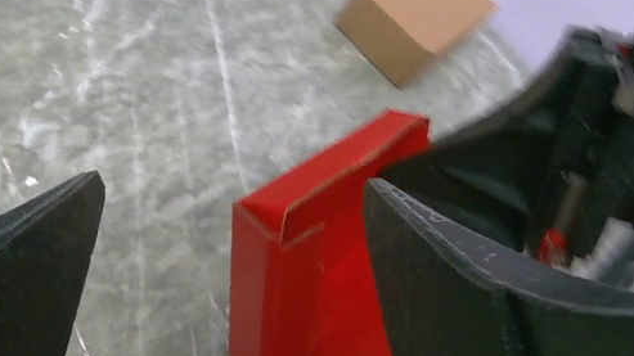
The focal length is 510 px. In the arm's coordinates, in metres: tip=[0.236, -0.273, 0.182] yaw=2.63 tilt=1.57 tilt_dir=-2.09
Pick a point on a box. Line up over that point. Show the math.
Box: pixel (284, 305)
Where the gripper would land: (112, 341)
Offset right in the image ~ 0.040 m
Offset up in the image ~ -0.014 m (measured parallel to the ground, though from here the point appears above the landing spot)
Image right, in the arm's axes = (cos(yaw), sin(yaw)) = (cos(2.63), sin(2.63)) = (-0.872, 0.490)
Image up, in the arm's axes = (-sin(yaw), cos(yaw)) = (-0.490, -0.872)
Move = offset right * image right + offset up * image up = 0.040 * (-0.872, 0.490) + (-0.014) * (-0.490, -0.872) = (-0.028, 0.032) m
Goal = tip + move = (0.236, -0.273) + (-0.028, 0.032) = (0.208, -0.241) m
Length of the move = sqrt((-0.028)**2 + 0.032**2) = 0.043 m
Lined up before the move (within 0.02 m)? 0.043 >= 0.02, so no
